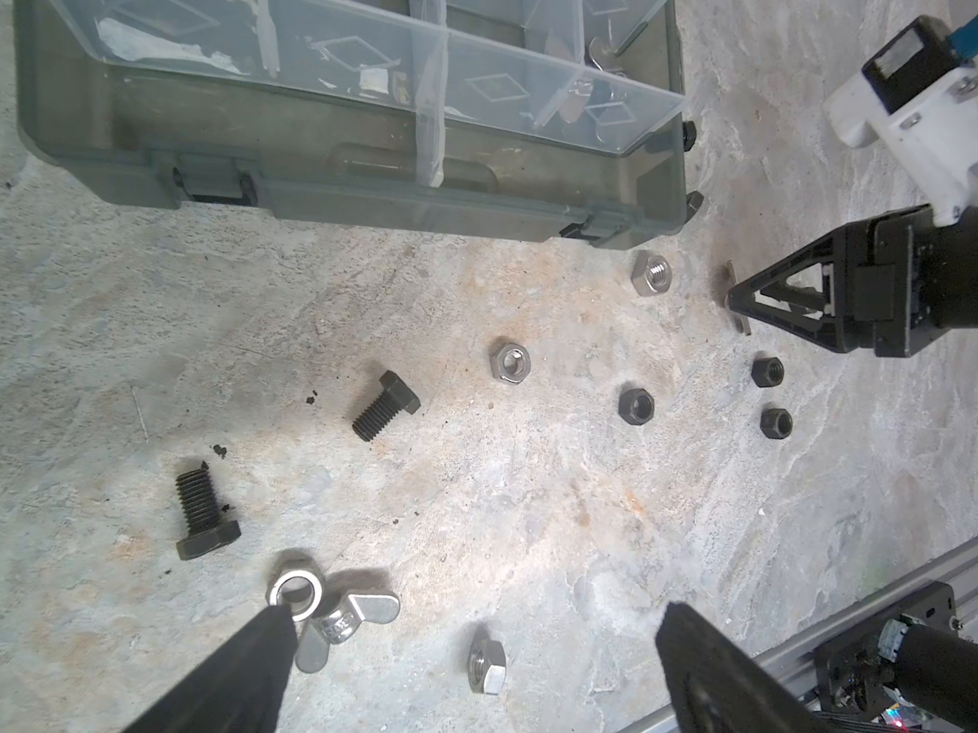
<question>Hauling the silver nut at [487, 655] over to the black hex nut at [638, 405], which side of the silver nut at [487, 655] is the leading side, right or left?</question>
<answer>right</answer>
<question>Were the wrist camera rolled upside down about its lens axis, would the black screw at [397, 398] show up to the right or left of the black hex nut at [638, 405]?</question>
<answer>right</answer>
